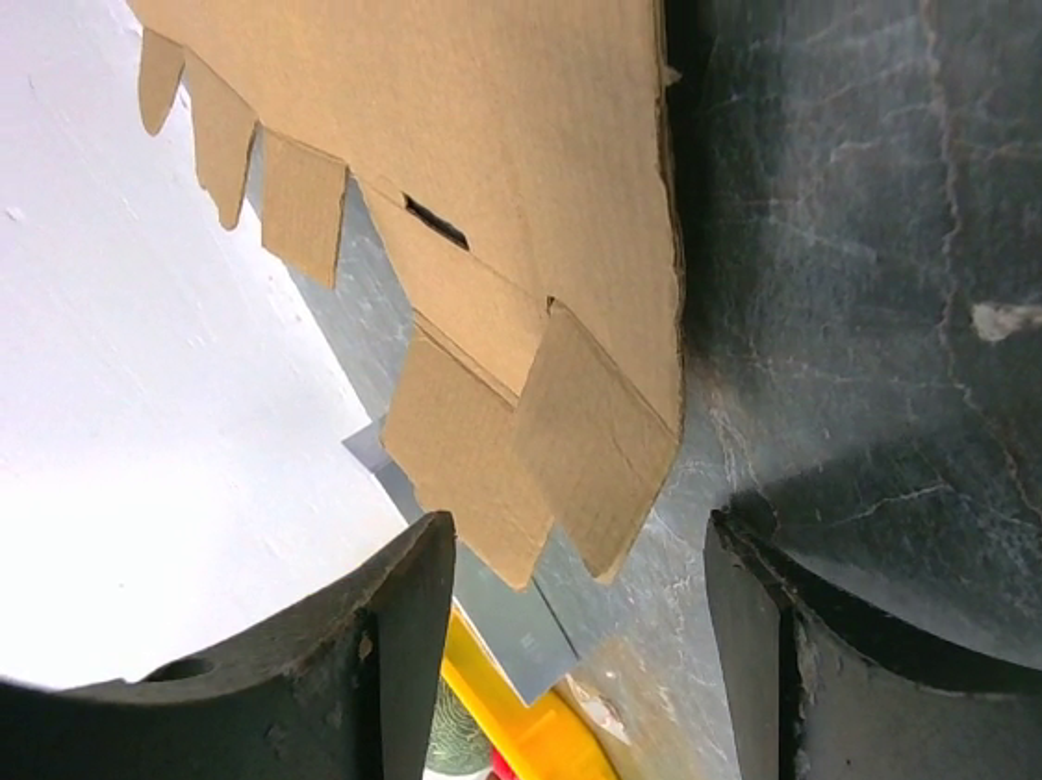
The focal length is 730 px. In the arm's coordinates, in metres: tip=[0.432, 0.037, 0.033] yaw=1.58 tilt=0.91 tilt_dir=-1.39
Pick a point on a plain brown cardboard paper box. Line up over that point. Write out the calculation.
Plain brown cardboard paper box: at (495, 128)
Spot straight below the gripper: (579, 534)
Gap right in the picture ≈ -0.046 m
Gap up in the picture ≈ 0.059 m
Picture right, in the arm's axes = (cos(yaw), sin(yaw)) = (cos(1.58), sin(1.58)) = (-0.009, 1.000)
Picture up, in the arm's axes = (-sin(yaw), cos(yaw)) = (-1.000, -0.009)
Move = gap right · picture right + gap up · picture up = -0.046 · (-0.009, 1.000) + 0.059 · (-1.000, -0.009) = (-0.059, -0.047) m
Target = tip + move = (0.432, 0.037) + (-0.059, -0.047) = (0.373, -0.010) m
Length of the move = √((-0.059)² + (-0.047)²) = 0.075 m
Lined up before the move (within 0.02 m)? 0.075 ≥ 0.02, so no
